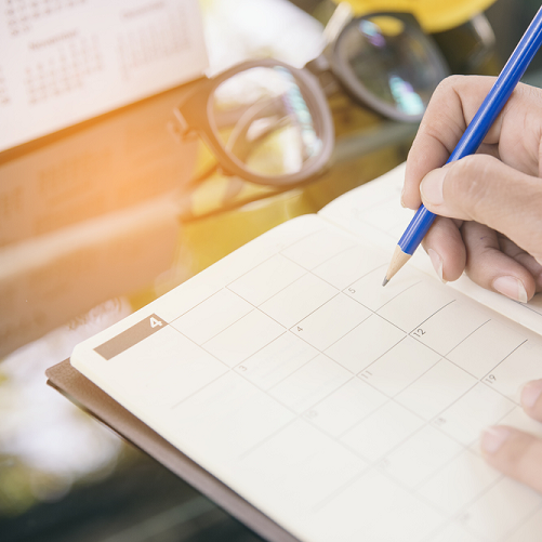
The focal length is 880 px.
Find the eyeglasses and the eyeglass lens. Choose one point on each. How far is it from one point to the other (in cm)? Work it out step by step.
Eyeglasses: pixel (296, 105), depth ~ 41.4 cm
Eyeglass lens: pixel (264, 121), depth ~ 41.3 cm
Offset across the image ~ 1.7 cm
Depth offset = 41.4 - 41.3 = 0.1 cm
Straight-line distance = sqrt(offset across the image**2 + depth offset**2) = sqrt(1.7**2 + 0.1**2) = 1.7 cm
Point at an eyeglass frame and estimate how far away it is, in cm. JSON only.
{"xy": [313, 97], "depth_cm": 40.9}
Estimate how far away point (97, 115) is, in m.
0.411
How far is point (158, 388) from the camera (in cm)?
28.1
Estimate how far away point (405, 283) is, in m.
0.318
